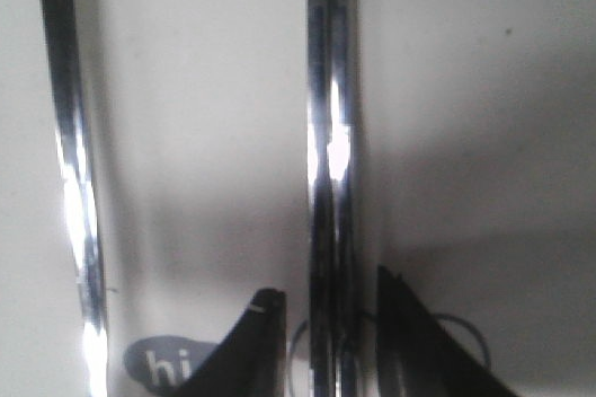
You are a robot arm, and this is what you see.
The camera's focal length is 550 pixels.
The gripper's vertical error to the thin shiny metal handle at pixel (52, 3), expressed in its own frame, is 63 millimeters up.
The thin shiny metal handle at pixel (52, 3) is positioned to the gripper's left.
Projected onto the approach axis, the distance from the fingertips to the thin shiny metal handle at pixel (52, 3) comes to 25 millimeters.
